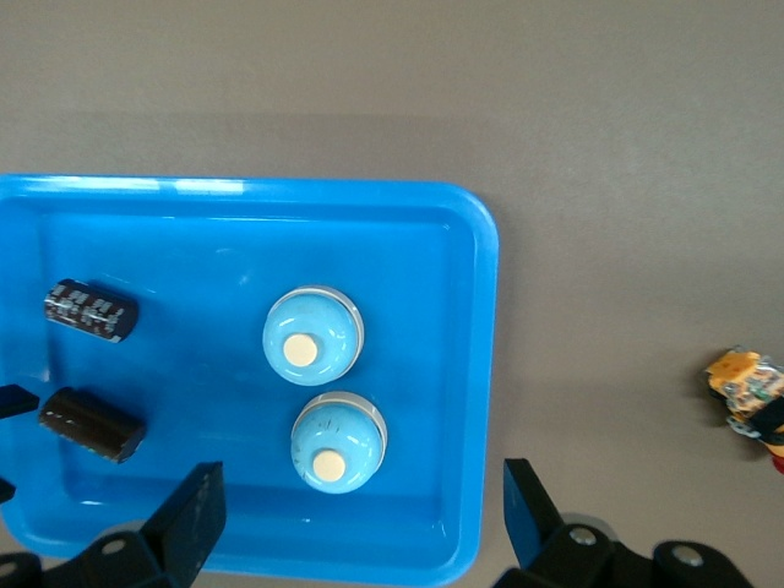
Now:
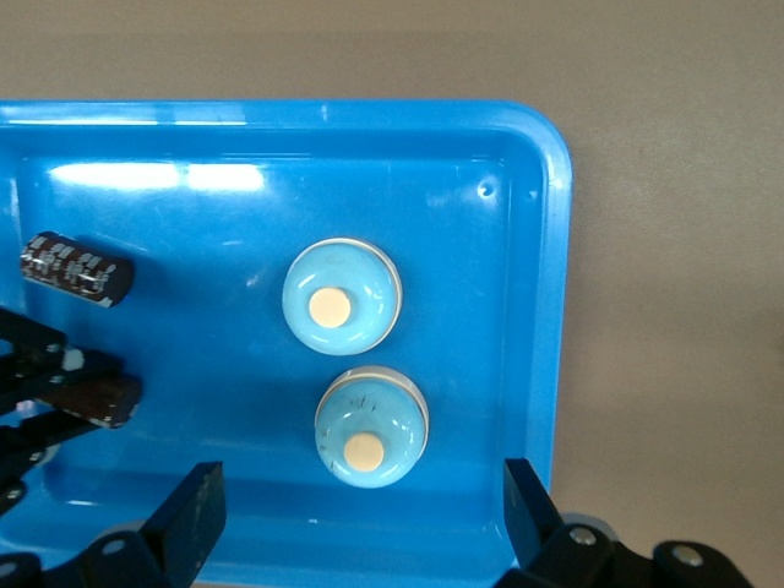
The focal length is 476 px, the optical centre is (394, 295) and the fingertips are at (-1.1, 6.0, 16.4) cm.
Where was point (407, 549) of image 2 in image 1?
[369, 543]
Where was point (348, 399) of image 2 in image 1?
[317, 422]
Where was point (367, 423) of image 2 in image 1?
[332, 442]
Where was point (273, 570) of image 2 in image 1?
[260, 560]
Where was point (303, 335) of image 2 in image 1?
[279, 369]
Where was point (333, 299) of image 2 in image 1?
[303, 343]
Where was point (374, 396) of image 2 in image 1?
[338, 419]
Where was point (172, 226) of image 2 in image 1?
[172, 273]
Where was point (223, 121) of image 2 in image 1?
[215, 193]
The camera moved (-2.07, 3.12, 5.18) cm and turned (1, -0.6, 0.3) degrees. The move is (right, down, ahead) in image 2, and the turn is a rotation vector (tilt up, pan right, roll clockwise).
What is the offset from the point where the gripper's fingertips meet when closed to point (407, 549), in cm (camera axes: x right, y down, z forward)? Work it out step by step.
Match in image 1: (369, 543)
Lens distortion: small
Without the rotation = (369, 543) rotated by (-1, 0.6, -0.3) degrees = (375, 554)
Disparity in x = 375 - 407 = -32 px
Pixels from centre = 375 - 394 = -19 px
Depth = (focal length * move right - pixels from centre * move ahead) / disparity = (476 * (-2.07) - (-19) * 5.18) / (-32) = (-985.32 - (-98.42)) / (-32) = -886.9 / (-32) = 27.7 cm
Right of the camera = (x - centre x) * depth / focal length = (407 - 394) * 27.7 / 476 = 0.8 cm
Down from the camera = (y - centre y) * depth / focal length = (549 - 295) * 27.7 / 476 = 14.8 cm
Offset = (right, down, depth) - fingertips = (0.8, 14.8, 27.7) - (-1.1, 6.0, 16.4) = (1.9, 8.8, 11.3) cm
Between the fingers? no
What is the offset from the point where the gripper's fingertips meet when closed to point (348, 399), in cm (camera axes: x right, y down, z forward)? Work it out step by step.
Match in image 1: (317, 422)
Lens distortion: small
Without the rotation = (317, 422) rotated by (-1, 0.6, -0.3) degrees = (322, 431)
Disparity in y = 431 - 399 = 32 px
Pixels from centre = 431 - 295 = 136 px
Depth = (focal length * move down - pixels from centre * move ahead) / disparity = (476 * 3.12 - 136 * 5.18) / 32 = (1485.12 - 704.48) / 32 = 780.64 / 32 = 24.4 cm
Right of the camera = (x - centre x) * depth / focal length = (348 - 394) * 24.4 / 476 = -2.4 cm
Down from the camera = (y - centre y) * depth / focal length = (399 - 295) * 24.4 / 476 = 5.3 cm
Offset = (right, down, depth) - fingertips = (-2.4, 5.3, 24.4) - (-1.1, 6.0, 16.4) = (-1.3, -0.7, 8.0) cm
Between the fingers? no
